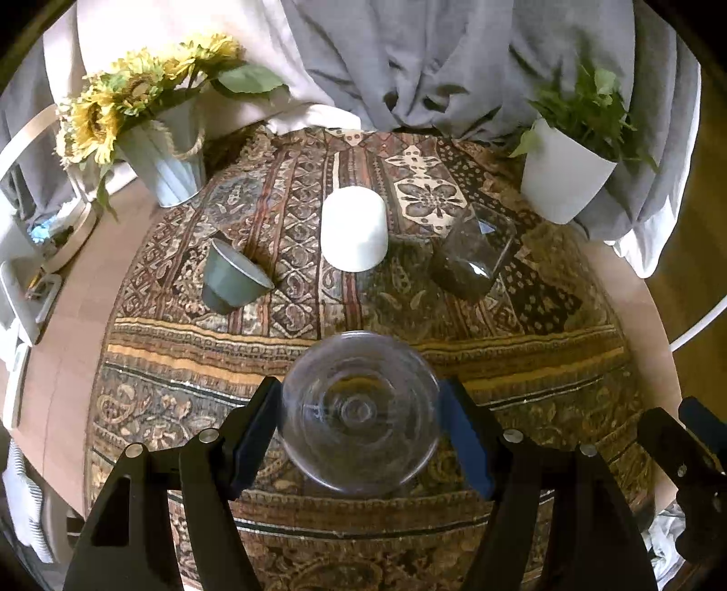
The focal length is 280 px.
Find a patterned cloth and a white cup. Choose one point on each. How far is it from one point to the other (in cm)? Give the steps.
Patterned cloth: pixel (539, 352), depth ≈ 24.1 cm
White cup: pixel (354, 232), depth ≈ 24.6 cm
Gap in the image plane ≈ 22.0 cm
Depth gap = 24.6 - 24.1 = 0.5 cm
Distance = √(gap in the image plane² + depth gap²) = √(22.0² + 0.5²) = 22.0 cm
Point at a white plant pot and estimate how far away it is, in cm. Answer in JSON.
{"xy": [564, 175], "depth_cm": 27.9}
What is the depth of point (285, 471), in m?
0.18
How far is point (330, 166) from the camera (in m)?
0.40
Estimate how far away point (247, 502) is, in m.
0.17
